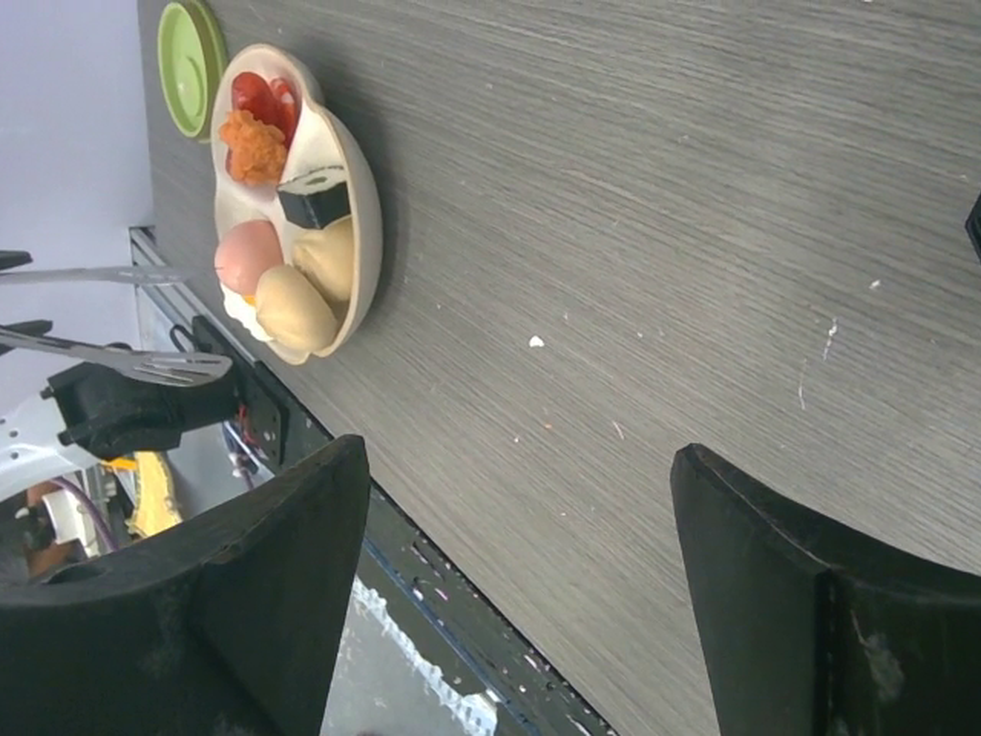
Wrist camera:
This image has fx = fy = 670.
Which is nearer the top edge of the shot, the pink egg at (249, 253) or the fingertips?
The pink egg at (249, 253).

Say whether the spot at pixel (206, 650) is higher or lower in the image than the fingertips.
Lower.

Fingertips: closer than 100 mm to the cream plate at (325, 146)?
No.

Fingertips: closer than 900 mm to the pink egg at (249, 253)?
Yes.

